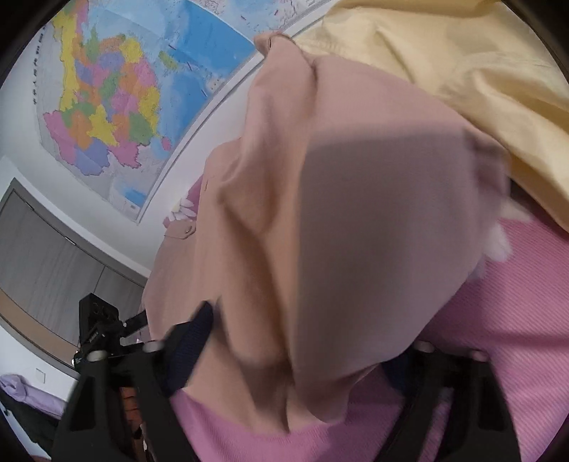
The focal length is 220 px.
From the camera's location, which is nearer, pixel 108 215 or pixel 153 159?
pixel 153 159

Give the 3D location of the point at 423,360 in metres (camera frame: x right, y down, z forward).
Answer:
(0.049, 0.041, 0.059)

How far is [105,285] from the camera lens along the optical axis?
105.5 centimetres

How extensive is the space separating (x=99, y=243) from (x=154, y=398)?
1.523 m

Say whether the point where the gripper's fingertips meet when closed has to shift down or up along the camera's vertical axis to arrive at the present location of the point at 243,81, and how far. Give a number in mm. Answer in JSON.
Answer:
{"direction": "up", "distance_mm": 274}

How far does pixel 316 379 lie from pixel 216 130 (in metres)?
0.389

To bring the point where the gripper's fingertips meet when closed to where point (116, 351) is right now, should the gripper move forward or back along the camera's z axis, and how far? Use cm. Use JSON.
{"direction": "forward", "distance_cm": 9.1}

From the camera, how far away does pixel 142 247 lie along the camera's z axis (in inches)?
36.31

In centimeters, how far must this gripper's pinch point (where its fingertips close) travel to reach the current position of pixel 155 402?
9.6

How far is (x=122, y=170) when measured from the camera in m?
0.447

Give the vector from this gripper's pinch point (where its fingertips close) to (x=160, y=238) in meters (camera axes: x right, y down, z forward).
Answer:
(-0.509, -0.064, 0.650)

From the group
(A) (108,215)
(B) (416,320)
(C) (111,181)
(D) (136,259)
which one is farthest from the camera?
(D) (136,259)

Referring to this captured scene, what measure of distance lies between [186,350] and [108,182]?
2.346ft

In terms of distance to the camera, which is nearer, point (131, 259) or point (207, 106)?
point (207, 106)

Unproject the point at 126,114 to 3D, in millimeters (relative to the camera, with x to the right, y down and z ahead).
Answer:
(-323, -264, 294)

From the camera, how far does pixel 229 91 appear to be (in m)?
0.265

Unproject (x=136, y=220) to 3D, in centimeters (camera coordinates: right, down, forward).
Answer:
(-57.1, -9.3, 69.0)

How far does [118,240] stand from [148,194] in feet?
2.166

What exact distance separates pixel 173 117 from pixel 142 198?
0.353 metres

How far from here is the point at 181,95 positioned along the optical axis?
0.270m

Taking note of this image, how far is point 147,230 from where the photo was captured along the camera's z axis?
2.439 feet

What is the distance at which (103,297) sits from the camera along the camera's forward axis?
3.372ft

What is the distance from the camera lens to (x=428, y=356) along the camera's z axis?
60 mm

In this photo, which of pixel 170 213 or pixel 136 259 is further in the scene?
pixel 136 259

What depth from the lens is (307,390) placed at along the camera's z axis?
0.273ft

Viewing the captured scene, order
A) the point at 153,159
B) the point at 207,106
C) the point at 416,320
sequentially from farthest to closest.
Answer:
the point at 153,159 → the point at 207,106 → the point at 416,320

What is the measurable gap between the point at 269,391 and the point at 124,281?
1.527 m
